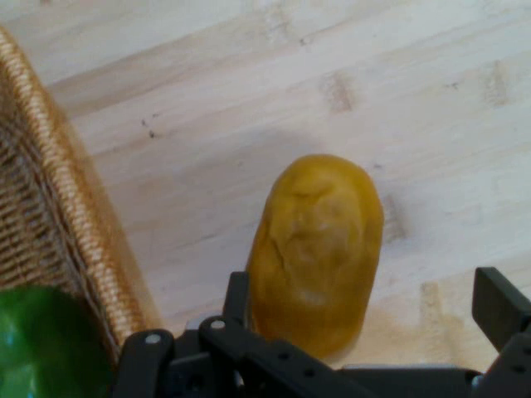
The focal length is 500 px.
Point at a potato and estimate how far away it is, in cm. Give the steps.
Pixel: (315, 248)
Opposite edges: (254, 238), (375, 270)
Span in the image = sqrt((375 - 254)**2 + (270 - 238)**2) = 125 px
Real span ~ 5.1 cm
Depth = focal length * real span / span in the image = 500 * 5.1 / 125 = 20.4 cm
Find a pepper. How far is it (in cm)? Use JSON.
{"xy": [41, 347], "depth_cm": 18.7}
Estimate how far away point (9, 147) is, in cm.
27.8
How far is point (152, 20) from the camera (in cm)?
28.8
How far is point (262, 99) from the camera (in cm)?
27.2
